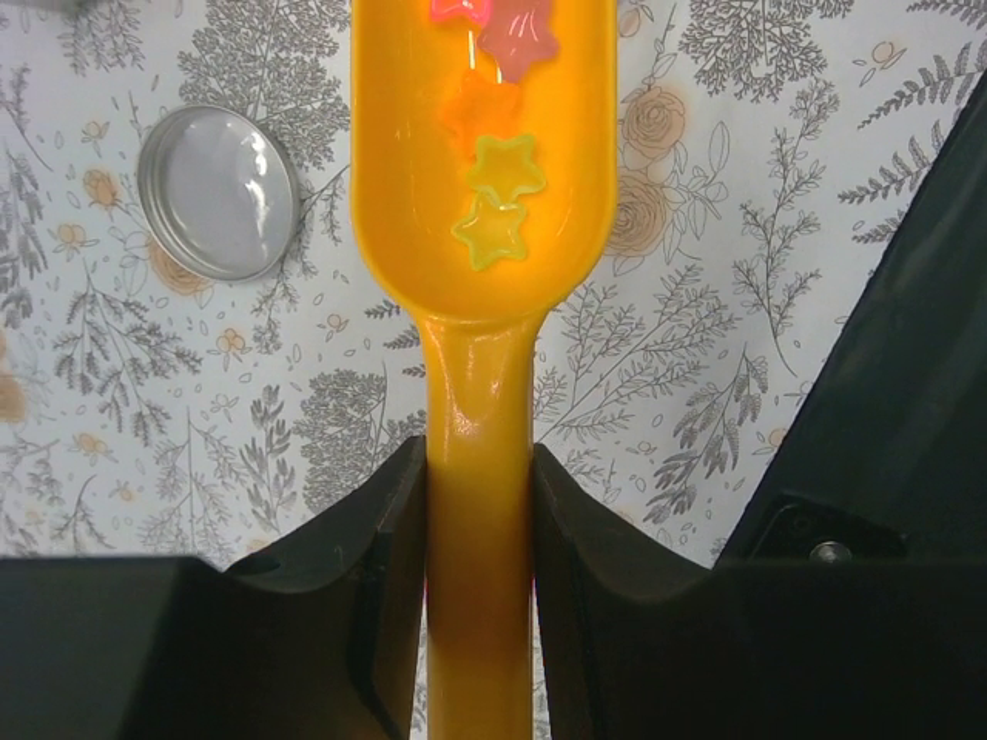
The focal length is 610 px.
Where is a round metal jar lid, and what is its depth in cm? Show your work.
Position in the image: (218, 185)
Edge pixels: (152, 129), (280, 257)
Size in pixels = sqrt((280 - 152)^2 + (257 - 129)^2) = 181 px
Actual size ≈ 8.8 cm
Depth = focal length * actual size / size in pixels = 610 * 8.8 / 181 = 29.7 cm
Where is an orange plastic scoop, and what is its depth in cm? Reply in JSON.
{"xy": [481, 312], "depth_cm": 11.9}
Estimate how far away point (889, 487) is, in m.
0.31
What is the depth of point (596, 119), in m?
0.12
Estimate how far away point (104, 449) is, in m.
0.40
